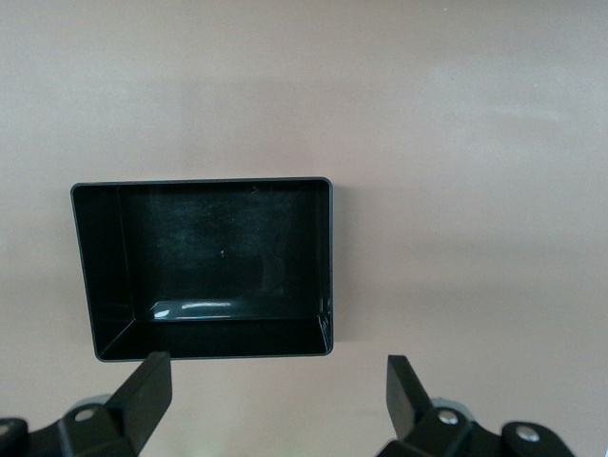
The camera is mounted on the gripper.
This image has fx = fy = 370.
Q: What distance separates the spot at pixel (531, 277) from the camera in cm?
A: 59.5 centimetres
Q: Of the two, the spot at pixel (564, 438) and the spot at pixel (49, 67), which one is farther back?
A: the spot at pixel (564, 438)
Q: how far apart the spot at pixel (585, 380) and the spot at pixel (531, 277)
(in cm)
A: 22.3 centimetres
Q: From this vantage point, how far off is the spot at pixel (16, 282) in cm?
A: 58.0 centimetres
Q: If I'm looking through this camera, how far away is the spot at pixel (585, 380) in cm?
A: 63.2 centimetres
